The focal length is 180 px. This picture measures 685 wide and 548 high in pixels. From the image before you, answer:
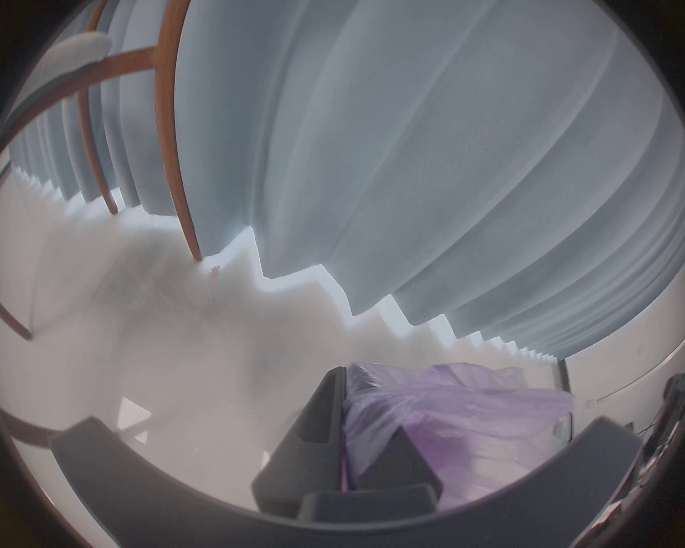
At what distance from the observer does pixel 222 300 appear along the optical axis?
0.339m

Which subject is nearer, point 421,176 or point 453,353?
point 421,176

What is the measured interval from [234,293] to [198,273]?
0.315ft

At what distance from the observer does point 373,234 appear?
11.08 inches

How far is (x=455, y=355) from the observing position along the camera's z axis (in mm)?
573

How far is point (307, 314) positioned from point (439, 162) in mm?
376

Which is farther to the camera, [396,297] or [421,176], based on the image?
[396,297]

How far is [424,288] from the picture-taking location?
38.2cm

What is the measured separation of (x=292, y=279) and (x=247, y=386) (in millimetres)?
251

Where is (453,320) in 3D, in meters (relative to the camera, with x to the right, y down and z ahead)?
(0.332, 0.138, 0.496)

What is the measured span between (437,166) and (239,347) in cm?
42.0

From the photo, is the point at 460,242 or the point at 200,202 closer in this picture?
the point at 200,202

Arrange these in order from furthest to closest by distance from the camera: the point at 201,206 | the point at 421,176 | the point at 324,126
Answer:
the point at 201,206, the point at 421,176, the point at 324,126

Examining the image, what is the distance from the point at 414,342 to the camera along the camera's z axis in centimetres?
51.8

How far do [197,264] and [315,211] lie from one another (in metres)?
0.298

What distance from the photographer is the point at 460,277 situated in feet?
1.039

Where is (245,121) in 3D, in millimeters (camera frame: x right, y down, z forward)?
(-131, -206, 186)

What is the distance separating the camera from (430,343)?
0.545 meters

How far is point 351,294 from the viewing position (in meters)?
0.383

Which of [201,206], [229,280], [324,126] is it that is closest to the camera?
[324,126]

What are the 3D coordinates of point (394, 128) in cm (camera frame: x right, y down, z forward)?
(6.3, -18.0, 18.7)

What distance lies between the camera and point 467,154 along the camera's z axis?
0.497ft

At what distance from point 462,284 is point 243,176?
0.446 meters
